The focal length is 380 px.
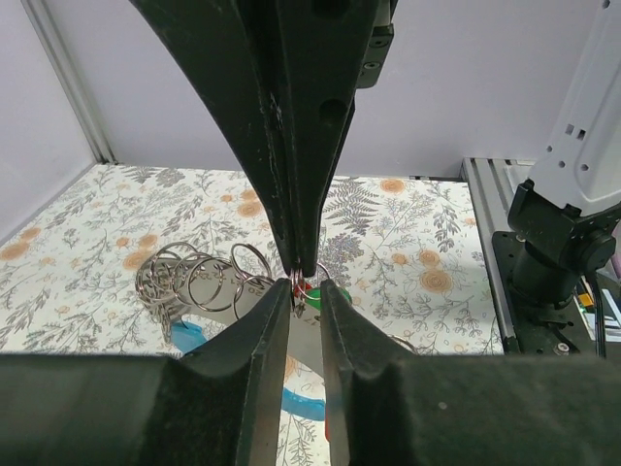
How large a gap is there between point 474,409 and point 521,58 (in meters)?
0.685

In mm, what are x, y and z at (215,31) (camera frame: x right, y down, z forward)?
(-21, -45, 82)

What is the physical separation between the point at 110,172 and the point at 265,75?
2.440 feet

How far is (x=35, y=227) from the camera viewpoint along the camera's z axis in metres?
0.604

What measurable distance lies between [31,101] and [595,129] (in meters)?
0.807

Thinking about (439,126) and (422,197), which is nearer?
(422,197)

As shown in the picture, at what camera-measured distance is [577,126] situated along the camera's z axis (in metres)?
0.296

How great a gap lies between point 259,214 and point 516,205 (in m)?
0.363

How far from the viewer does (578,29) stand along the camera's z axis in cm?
53.7

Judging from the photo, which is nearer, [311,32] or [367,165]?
[311,32]

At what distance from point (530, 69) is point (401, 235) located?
0.336 metres

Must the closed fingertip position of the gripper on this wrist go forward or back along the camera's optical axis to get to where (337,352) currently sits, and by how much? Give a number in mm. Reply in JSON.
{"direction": "back", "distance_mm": 69}

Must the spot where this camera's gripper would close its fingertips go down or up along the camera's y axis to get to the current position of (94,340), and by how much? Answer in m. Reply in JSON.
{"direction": "down", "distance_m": 0.099}

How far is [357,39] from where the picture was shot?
8.4 centimetres

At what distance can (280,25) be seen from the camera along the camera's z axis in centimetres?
8.0

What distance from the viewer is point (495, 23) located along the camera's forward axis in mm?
548

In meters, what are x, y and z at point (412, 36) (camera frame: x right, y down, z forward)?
(0.154, -0.310, 0.576)

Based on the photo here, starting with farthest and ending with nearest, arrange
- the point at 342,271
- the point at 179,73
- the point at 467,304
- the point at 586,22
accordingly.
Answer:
the point at 179,73 > the point at 586,22 > the point at 342,271 > the point at 467,304

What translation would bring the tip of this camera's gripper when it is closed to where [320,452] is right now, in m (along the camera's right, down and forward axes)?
(0.011, 0.169, 0.178)

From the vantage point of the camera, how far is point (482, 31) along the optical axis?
1.826 ft

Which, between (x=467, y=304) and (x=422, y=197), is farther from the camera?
(x=422, y=197)

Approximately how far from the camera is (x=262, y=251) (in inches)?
20.83

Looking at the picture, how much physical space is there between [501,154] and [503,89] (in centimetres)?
11.8

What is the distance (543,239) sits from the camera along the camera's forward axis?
14.00 inches

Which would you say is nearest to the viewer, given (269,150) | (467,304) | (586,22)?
(269,150)

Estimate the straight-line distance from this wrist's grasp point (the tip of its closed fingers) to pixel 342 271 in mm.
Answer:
346

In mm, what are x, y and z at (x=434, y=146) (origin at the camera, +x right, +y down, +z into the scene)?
(221, -167, 684)
